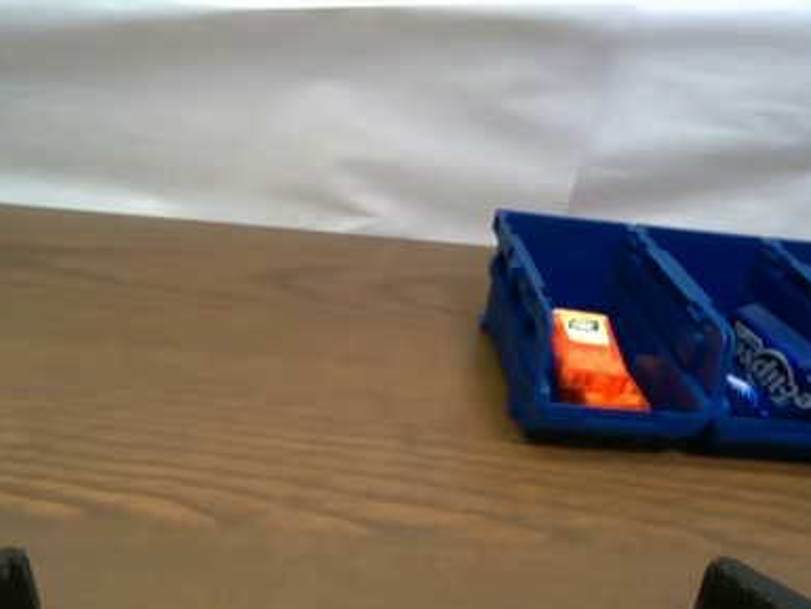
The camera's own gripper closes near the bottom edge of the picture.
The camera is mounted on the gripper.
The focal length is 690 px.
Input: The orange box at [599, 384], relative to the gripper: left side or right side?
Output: right
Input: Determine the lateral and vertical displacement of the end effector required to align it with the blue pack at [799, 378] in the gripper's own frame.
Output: right: 243 mm, down: 120 mm
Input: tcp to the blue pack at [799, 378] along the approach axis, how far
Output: about 291 mm
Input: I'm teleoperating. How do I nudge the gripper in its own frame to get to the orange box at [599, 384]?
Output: right: 124 mm, down: 120 mm, forward: 277 mm
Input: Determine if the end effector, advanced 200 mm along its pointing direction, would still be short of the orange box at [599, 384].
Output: yes
